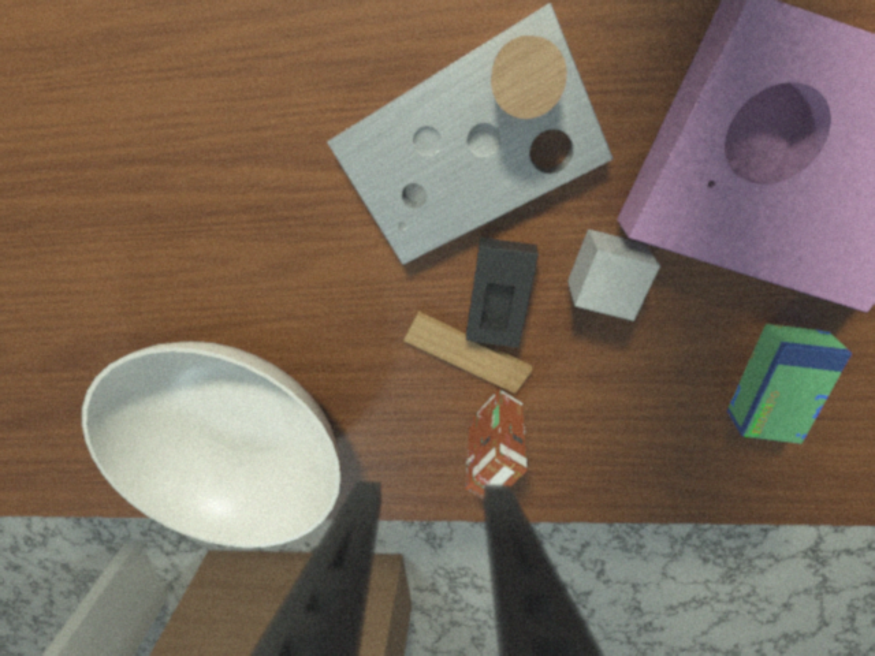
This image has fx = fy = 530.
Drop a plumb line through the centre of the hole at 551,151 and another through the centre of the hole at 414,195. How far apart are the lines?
Around 8 cm
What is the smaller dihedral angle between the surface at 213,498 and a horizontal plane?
Around 48°
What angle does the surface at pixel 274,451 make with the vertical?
Around 85°
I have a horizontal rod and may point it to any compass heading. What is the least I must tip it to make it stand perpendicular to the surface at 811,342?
Around 1°
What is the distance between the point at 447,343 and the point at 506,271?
Around 8 cm
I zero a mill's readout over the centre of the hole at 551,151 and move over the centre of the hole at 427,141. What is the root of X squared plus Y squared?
Around 7 cm
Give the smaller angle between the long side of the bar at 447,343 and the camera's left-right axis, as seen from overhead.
Around 26°
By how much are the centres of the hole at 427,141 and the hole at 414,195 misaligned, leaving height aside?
Around 3 cm
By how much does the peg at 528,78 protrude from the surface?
Around 4 cm
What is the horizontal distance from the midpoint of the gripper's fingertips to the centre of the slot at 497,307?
Around 9 cm
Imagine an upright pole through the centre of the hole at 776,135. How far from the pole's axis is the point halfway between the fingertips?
Around 16 cm
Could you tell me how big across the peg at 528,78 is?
Around 4 cm
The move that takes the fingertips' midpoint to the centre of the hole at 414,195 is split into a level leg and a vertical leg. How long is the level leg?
Around 4 cm
